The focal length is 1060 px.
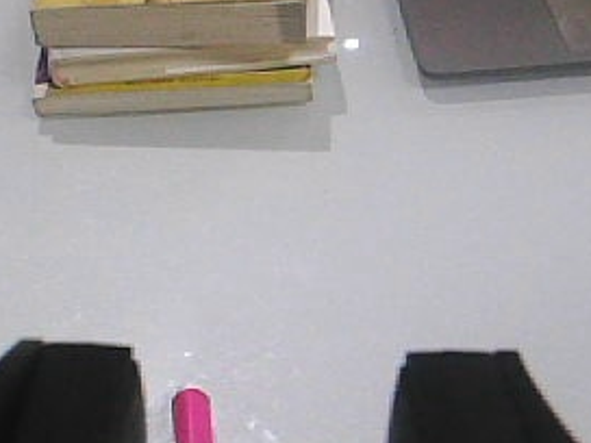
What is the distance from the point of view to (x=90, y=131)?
576mm

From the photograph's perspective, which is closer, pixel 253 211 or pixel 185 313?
pixel 185 313

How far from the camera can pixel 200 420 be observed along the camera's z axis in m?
0.432

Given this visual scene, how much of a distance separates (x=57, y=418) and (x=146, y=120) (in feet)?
1.599

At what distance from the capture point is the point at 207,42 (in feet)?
1.841

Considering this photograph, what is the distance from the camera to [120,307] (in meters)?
0.490

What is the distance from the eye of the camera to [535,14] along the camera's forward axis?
624mm

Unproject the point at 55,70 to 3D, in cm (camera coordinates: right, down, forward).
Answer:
(-12.9, -8.1, 56.9)

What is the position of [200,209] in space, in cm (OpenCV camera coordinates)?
(-4.7, -0.6, 53.2)

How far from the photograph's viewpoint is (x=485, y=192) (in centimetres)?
53.6

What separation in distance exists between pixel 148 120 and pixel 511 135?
196mm

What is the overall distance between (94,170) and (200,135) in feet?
0.197

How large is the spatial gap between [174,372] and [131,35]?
0.192 metres

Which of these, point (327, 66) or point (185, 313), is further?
point (327, 66)

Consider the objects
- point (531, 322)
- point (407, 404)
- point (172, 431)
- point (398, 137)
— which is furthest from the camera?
point (398, 137)

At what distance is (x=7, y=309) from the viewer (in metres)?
0.490

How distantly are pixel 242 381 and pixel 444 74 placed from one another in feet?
0.733

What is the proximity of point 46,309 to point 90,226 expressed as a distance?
0.054m

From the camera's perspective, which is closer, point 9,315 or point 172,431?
point 172,431

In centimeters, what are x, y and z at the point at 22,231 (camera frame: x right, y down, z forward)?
(-13.5, 0.5, 52.4)

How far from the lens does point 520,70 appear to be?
59.5 centimetres

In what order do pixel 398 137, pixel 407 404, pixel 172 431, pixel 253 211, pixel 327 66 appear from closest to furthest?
pixel 407 404 < pixel 172 431 < pixel 253 211 < pixel 398 137 < pixel 327 66

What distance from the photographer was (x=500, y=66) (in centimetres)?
59.2
